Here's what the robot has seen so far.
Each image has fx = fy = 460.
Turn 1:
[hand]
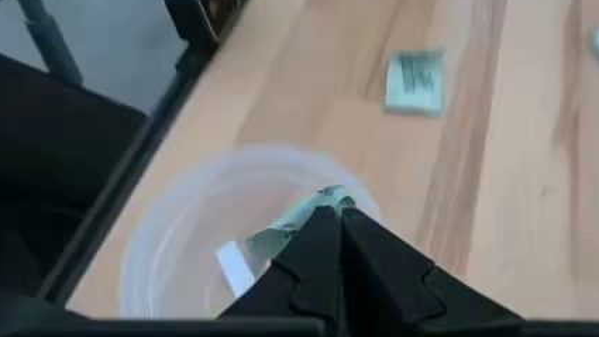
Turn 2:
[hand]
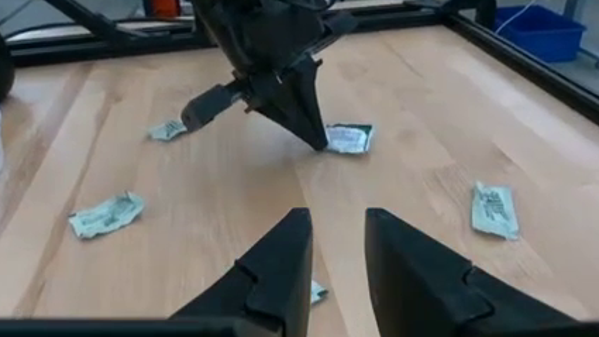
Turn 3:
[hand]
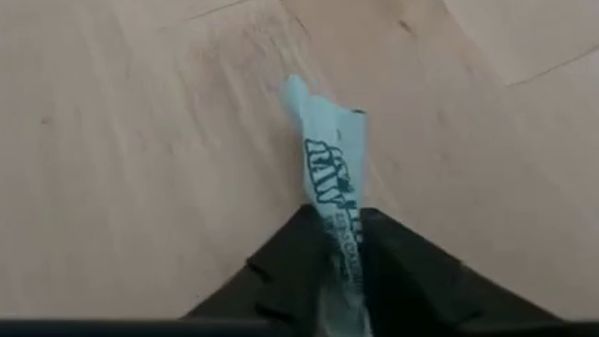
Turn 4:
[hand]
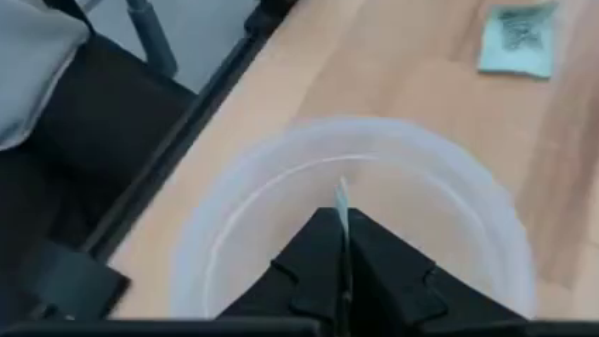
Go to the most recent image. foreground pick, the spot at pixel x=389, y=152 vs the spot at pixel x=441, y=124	The spot at pixel x=389, y=152
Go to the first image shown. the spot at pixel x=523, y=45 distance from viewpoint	11.5 in
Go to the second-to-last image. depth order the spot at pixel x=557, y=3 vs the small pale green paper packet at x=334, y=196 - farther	The spot at pixel x=557, y=3
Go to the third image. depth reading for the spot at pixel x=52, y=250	3.6 in
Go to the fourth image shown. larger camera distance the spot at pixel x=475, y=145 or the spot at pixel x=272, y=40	The spot at pixel x=272, y=40
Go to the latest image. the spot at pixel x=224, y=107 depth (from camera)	10.2 in
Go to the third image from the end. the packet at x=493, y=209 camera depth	13.6 in
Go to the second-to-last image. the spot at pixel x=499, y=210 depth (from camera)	4.1 in
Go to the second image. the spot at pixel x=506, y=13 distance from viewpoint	112.1 in
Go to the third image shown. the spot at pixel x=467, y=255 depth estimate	4.0 in
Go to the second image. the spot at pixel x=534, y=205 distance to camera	13.8 in
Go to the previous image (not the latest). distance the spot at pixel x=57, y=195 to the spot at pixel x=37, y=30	1.6 in
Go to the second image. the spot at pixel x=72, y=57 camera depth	25.4 in
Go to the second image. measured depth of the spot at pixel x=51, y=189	15.4 in
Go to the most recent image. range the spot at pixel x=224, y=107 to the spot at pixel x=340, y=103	2.6 in
